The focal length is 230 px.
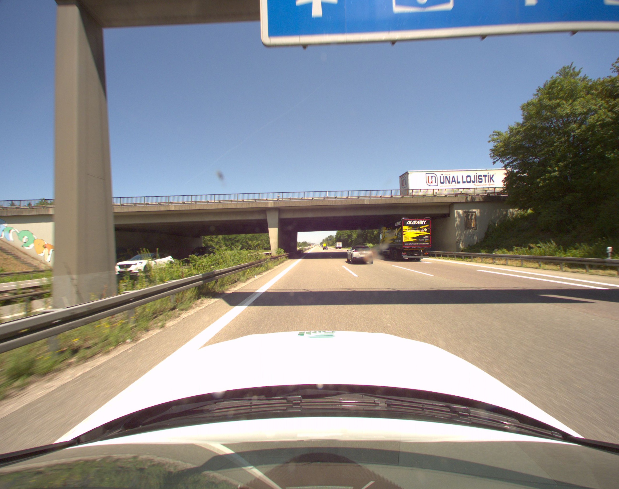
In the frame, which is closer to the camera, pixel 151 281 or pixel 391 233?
pixel 151 281

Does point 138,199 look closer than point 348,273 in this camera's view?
No

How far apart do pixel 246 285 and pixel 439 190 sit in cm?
2853

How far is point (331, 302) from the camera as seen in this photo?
6.20 metres

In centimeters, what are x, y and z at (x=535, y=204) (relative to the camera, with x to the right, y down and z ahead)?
(1892, -327, 1981)

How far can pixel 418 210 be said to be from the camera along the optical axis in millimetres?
27631

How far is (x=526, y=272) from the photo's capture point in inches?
481

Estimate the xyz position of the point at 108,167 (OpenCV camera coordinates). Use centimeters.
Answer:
(-463, -168, 522)

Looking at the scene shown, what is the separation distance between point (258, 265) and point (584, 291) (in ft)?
45.5

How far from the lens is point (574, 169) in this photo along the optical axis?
17666mm

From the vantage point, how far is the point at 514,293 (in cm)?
717

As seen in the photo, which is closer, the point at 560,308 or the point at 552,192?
the point at 560,308

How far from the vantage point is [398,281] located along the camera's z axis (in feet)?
31.4

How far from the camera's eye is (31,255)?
24255 mm

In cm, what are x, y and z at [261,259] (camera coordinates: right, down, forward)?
(-338, 105, 1490)

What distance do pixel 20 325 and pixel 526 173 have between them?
100.0 ft

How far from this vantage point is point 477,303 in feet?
19.4

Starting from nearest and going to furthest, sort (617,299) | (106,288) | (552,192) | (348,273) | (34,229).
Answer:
(106,288) → (617,299) → (348,273) → (552,192) → (34,229)

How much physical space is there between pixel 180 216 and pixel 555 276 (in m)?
30.8

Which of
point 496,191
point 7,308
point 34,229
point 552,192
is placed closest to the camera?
point 7,308

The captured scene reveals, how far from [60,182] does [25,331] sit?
10.6 ft

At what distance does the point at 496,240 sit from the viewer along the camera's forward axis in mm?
24044

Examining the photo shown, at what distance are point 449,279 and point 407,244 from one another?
1026 centimetres
